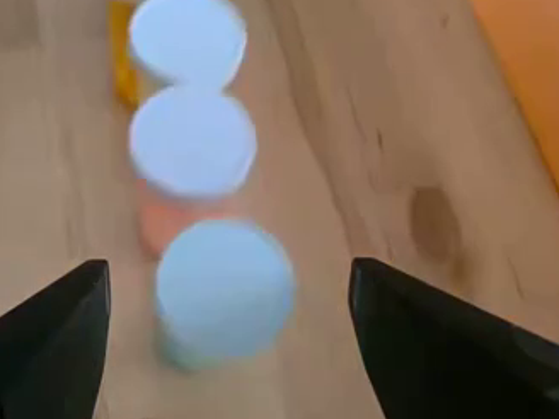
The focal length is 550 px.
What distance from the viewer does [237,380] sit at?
0.497 feet

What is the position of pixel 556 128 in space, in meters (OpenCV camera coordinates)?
(0.088, -0.027, 0.195)

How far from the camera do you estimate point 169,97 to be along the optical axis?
0.374 feet

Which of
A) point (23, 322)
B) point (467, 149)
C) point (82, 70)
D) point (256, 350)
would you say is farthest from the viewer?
point (467, 149)

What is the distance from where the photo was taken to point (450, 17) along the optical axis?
21.8 cm

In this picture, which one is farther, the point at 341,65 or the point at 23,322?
the point at 341,65

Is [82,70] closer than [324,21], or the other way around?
[82,70]

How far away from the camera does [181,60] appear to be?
0.385ft

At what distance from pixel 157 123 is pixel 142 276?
0.195 ft

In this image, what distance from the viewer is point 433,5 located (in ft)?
0.717

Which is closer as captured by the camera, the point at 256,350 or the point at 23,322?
the point at 23,322

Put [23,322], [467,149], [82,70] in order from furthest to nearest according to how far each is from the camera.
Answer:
[467,149] > [82,70] > [23,322]

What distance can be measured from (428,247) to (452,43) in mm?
82

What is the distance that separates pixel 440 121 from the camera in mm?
199

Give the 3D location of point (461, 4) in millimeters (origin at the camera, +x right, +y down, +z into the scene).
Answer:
(68, -79, 222)

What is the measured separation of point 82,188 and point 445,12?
0.151 metres

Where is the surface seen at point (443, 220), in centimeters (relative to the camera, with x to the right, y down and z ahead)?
(5.0, 0.3, 18.5)

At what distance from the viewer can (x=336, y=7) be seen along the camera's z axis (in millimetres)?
208

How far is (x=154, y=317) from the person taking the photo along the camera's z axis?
5.99 inches

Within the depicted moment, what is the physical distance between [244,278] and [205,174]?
23 millimetres

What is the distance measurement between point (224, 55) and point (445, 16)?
0.128 meters

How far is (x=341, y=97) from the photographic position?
19.4cm

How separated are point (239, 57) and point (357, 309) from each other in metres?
0.059
